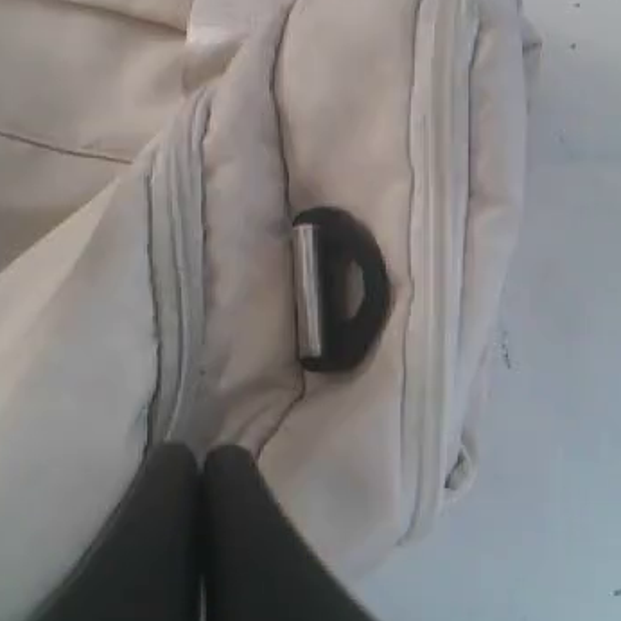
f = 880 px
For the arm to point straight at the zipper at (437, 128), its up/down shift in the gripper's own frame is 2.9 cm up.
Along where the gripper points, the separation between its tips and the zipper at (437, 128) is 13.1 cm.
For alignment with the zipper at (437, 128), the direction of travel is right.
